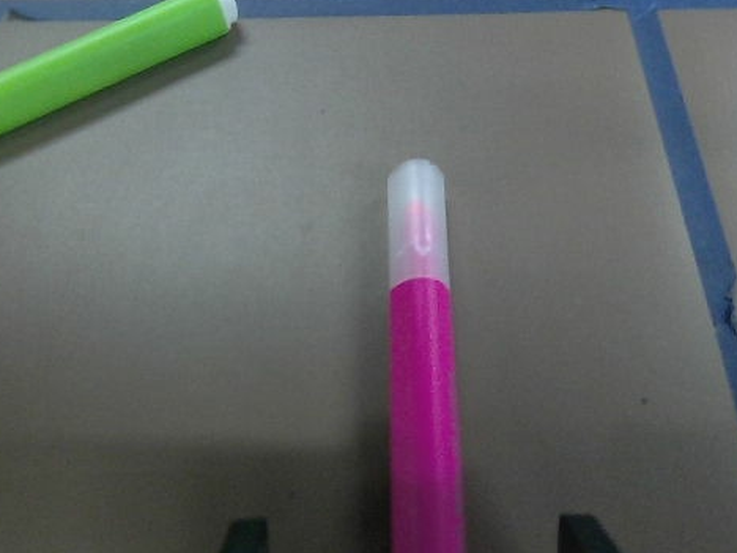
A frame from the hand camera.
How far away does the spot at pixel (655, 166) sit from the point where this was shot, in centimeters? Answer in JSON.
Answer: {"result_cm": 21.1}
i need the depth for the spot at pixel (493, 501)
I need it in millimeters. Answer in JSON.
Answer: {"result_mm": 168}
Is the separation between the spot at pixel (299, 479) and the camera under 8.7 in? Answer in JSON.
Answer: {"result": true}
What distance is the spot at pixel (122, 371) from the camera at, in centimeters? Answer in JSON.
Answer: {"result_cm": 18.1}
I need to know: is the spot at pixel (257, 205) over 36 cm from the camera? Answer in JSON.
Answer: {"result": false}
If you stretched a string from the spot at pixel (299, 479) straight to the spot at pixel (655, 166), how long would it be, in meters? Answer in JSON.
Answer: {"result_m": 0.132}
